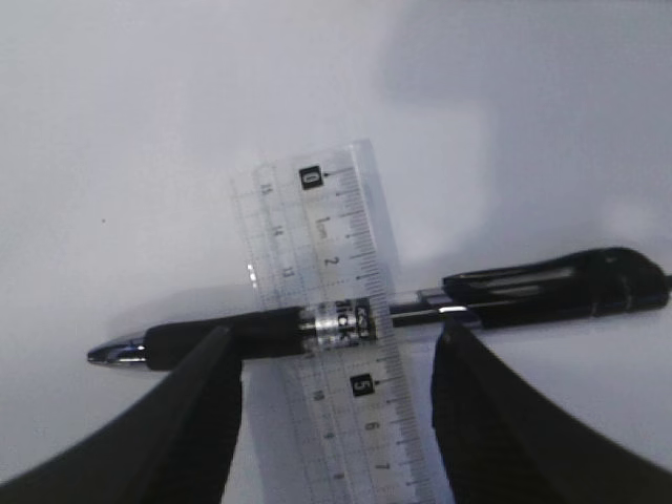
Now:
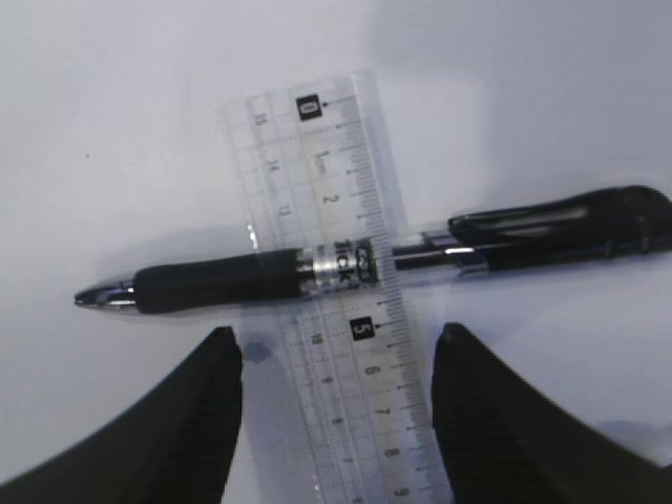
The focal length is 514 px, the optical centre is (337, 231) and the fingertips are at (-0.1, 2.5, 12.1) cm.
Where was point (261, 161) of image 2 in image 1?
[267, 226]
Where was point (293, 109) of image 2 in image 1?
[296, 179]
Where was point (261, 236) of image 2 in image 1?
[266, 296]
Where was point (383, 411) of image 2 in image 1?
[383, 466]
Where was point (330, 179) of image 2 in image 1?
[330, 242]
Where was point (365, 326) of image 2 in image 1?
[364, 382]
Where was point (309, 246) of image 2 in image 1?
[311, 305]
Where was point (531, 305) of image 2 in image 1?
[524, 360]
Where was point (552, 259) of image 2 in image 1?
[542, 317]
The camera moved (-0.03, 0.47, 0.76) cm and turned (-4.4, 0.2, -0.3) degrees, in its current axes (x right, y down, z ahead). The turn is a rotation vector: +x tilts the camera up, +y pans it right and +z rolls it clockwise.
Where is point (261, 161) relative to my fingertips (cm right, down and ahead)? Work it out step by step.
Match in image 1: (267, 226)
Lens distortion: small
With the camera's turn undone = (267, 226) rotated by (4.4, -0.2, 0.3) degrees = (265, 186)
Disparity in y = 186 − 161 = 25 px
Pixels from centre = 186 − 231 = -45 px
Depth = (focal length × move down − pixels from centre × move ahead) ÷ disparity = (514 × 0.47 − (-45) × 0.76) ÷ 25 = (241.58 − (-34.2)) ÷ 25 = 275.78 ÷ 25 = 11.0 cm
Right of the camera = (x − centre x) × depth ÷ focal length = (261 − 337) × 11.0 ÷ 514 = -1.6 cm
Down from the camera = (y − centre y) × depth ÷ focal length = (161 − 231) × 11.0 ÷ 514 = -1.5 cm
Offset = (right, down, depth) − fingertips = (-1.6, -1.5, 11.0) − (-0.1, 2.5, 12.1) = (-1.5, -4.0, -1.1) cm
Between the fingers? no
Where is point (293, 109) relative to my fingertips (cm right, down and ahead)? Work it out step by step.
Match in image 1: (296, 179)
Lens distortion: small
With the camera's turn undone = (296, 179) rotated by (4.4, -0.2, 0.3) degrees = (294, 138)
Disparity in y = 138 − 109 = 29 px
Pixels from centre = 138 − 231 = -93 px
Depth = (focal length × move down − pixels from centre × move ahead) ÷ disparity = (514 × 0.47 − (-93) × 0.76) ÷ 29 = (241.58 − (-70.68)) ÷ 29 = 312.26 ÷ 29 = 10.8 cm
Right of the camera = (x − centre x) × depth ÷ focal length = (293 − 337) × 10.8 ÷ 514 = -0.9 cm
Down from the camera = (y − centre y) × depth ÷ focal length = (109 − 231) × 10.8 ÷ 514 = -2.6 cm
Offset = (right, down, depth) − fingertips = (-0.9, -2.6, 10.8) − (-0.1, 2.5, 12.1) = (-0.8, -5.1, -1.3) cm
Between the fingers? no
